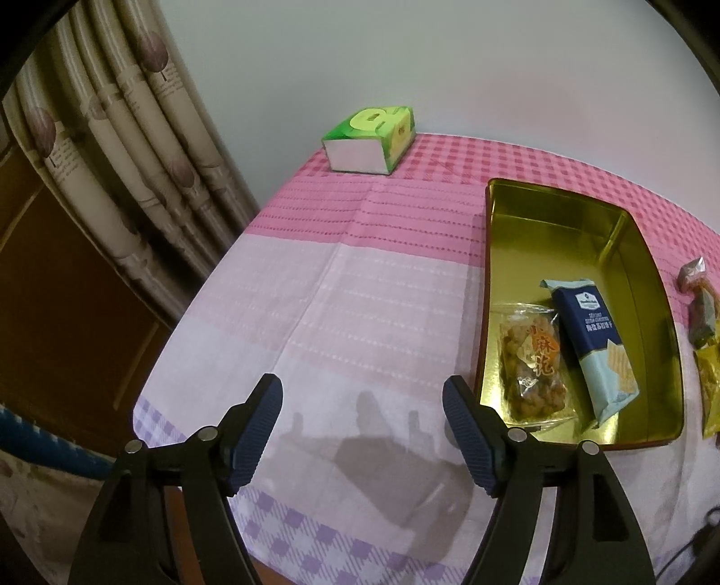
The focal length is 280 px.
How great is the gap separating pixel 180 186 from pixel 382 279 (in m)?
0.631

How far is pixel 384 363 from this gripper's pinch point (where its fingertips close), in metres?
0.076

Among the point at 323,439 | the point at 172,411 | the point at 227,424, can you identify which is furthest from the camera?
the point at 172,411

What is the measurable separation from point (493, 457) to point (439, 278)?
0.191 metres

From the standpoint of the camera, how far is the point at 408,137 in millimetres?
366

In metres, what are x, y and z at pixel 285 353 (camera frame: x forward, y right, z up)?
(0.225, -0.063, -0.041)

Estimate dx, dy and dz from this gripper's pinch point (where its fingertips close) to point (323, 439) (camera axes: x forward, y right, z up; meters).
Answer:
(0.048, -0.026, -0.061)

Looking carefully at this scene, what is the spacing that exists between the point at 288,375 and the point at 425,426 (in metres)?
0.114

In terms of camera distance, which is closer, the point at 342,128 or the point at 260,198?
the point at 342,128

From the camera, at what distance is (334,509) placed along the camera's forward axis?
0.484 feet

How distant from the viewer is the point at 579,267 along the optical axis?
0.207m

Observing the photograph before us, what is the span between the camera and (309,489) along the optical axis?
159 mm

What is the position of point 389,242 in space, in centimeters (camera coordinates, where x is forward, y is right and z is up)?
(27.3, 2.9, 6.2)

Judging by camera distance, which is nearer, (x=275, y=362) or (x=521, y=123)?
(x=275, y=362)

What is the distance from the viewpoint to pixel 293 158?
22.71 inches

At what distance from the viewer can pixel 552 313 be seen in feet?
0.601

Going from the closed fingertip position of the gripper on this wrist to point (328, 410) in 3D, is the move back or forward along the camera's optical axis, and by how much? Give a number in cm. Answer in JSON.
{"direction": "forward", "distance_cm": 6.0}

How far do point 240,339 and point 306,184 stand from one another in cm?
24.6

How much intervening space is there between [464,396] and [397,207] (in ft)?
0.849

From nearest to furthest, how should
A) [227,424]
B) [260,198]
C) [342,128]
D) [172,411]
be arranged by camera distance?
1. [227,424]
2. [172,411]
3. [342,128]
4. [260,198]

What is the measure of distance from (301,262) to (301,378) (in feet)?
0.414

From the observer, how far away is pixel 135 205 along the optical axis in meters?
0.469

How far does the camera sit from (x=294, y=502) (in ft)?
0.504

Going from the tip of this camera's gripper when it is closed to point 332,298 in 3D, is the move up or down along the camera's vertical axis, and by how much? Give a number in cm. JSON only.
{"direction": "up", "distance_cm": 4.0}

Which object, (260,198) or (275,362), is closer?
(275,362)

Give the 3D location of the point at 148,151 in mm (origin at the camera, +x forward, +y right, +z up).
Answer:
(431, -499, 360)

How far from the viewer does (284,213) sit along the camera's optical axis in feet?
1.113
